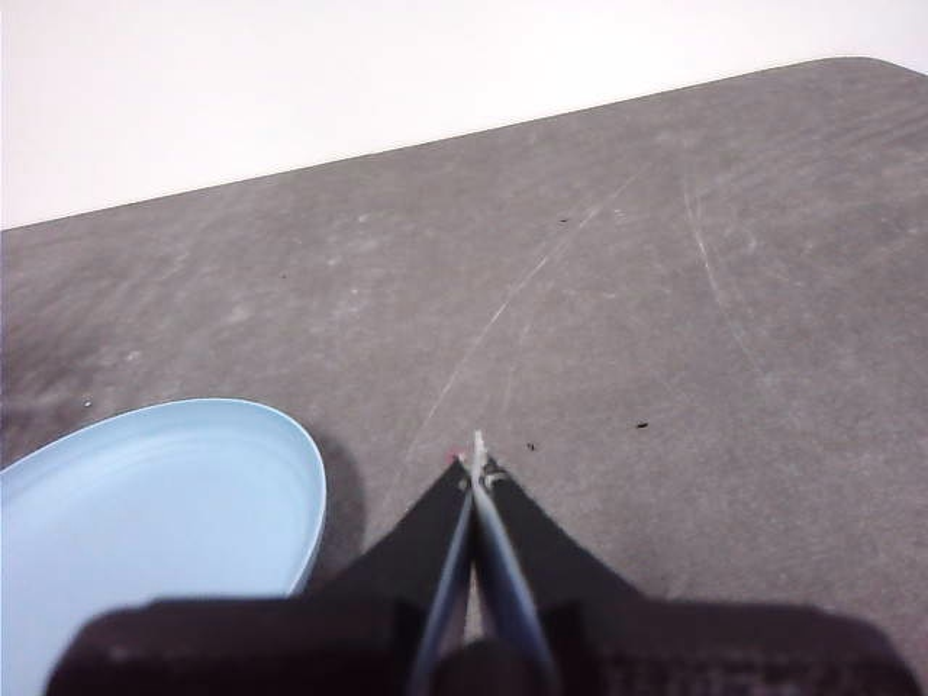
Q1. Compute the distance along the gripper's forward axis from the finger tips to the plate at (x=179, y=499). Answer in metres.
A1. The plate at (x=179, y=499): 0.154 m.

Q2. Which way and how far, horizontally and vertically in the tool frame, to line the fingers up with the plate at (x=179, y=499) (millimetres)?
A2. Go 143 mm to the left and 112 mm down.

